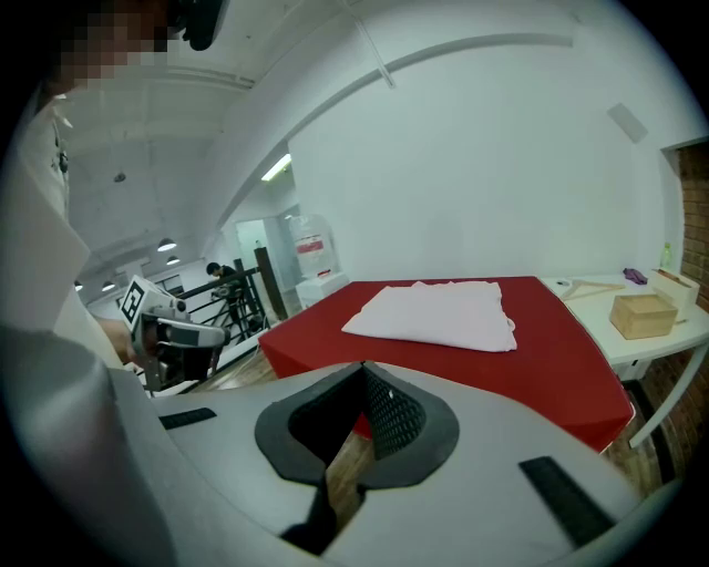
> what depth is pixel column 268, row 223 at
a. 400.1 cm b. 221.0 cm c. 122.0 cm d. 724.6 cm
a
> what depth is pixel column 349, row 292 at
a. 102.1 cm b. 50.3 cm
a
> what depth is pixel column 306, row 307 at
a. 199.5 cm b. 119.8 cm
b
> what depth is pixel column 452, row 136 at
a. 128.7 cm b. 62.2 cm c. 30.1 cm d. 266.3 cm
b
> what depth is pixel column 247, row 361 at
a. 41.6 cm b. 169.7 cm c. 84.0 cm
b
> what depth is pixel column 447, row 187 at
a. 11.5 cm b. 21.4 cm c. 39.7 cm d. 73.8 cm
d
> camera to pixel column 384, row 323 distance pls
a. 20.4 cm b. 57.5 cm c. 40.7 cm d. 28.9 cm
b
